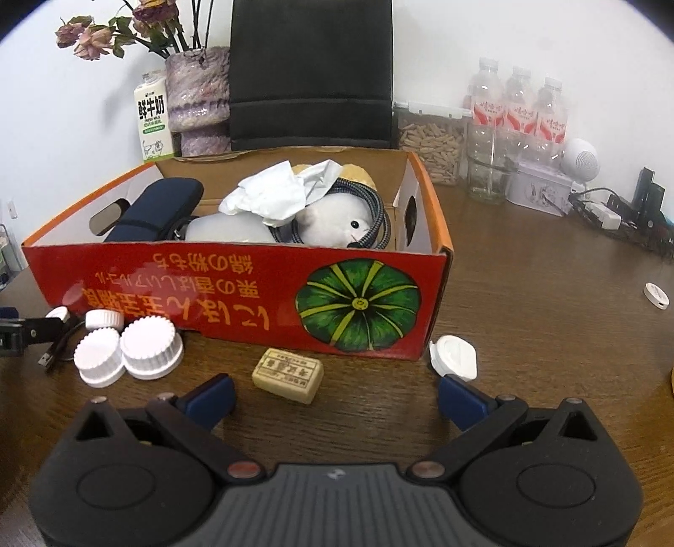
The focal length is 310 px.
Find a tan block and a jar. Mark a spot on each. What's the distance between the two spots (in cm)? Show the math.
Tan block: at (288, 374), depth ≈ 15.0 cm
Jar: at (431, 143), depth ≈ 39.8 cm
Offset across the image ≈ 31.3 cm
Depth offset = 39.8 - 15.0 = 24.8 cm
Distance = √(offset across the image² + depth offset²) = √(31.3² + 24.8²) = 39.9 cm
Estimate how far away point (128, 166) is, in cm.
61.4
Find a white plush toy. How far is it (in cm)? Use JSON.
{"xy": [337, 221], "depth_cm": 22.7}
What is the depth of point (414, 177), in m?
0.255
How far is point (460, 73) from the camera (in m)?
0.398
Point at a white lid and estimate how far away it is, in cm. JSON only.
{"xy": [454, 357], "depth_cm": 15.7}
